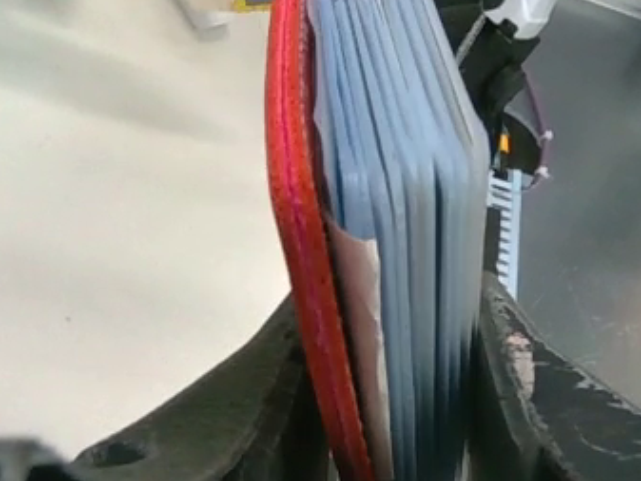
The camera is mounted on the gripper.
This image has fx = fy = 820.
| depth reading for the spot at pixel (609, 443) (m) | 0.07 |
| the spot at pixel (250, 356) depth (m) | 0.10 |
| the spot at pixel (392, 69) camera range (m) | 0.10 |
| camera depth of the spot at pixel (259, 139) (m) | 0.65 |
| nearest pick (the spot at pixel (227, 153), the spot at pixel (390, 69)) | spot at pixel (390, 69) |
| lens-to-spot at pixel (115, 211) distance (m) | 0.59 |
